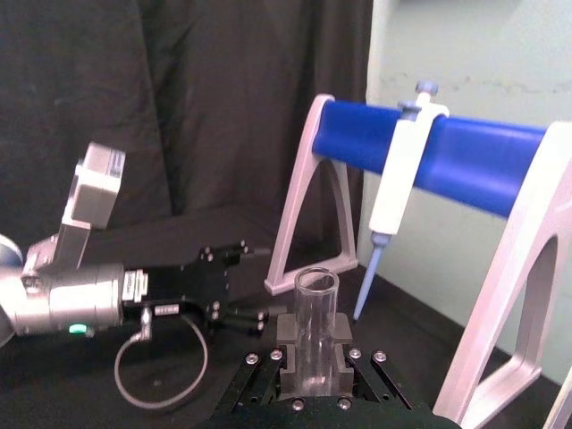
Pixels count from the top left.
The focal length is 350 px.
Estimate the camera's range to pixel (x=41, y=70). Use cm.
54.2 cm.
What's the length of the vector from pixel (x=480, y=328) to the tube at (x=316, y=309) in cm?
19.9 cm.
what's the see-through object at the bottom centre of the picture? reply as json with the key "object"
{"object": "clear tube"}
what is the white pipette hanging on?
the blue bar of the stand
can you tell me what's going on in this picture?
a gripper holds a clear tube upright in front of a pipette hanging on a blue and white stand, with another robot arm on the left and a black curtain behind.
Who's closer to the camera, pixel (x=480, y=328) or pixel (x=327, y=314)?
Pixel (x=327, y=314).
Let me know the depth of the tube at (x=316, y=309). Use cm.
14.0 cm.
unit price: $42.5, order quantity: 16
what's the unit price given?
the unit price is $42.5.
